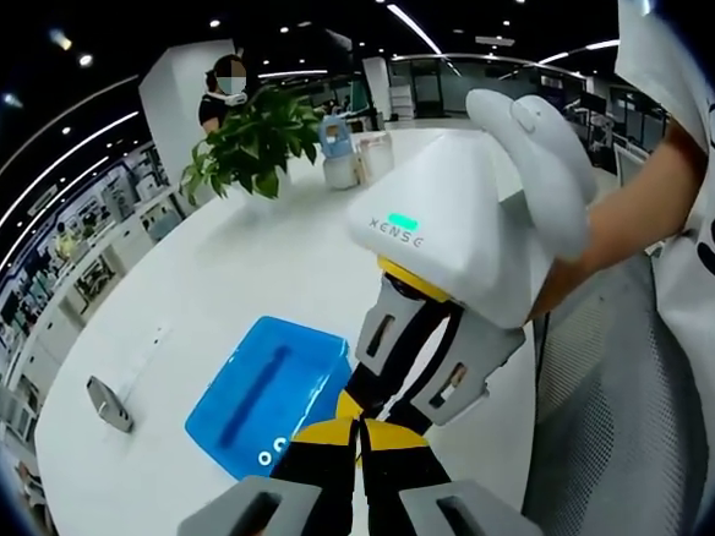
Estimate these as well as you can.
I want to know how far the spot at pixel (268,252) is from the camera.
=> 0.511 meters
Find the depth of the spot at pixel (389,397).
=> 0.141 meters
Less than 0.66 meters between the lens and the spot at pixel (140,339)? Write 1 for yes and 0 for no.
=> 1
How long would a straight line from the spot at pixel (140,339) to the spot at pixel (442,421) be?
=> 0.575 meters
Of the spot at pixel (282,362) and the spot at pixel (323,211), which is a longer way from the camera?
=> The spot at pixel (323,211)
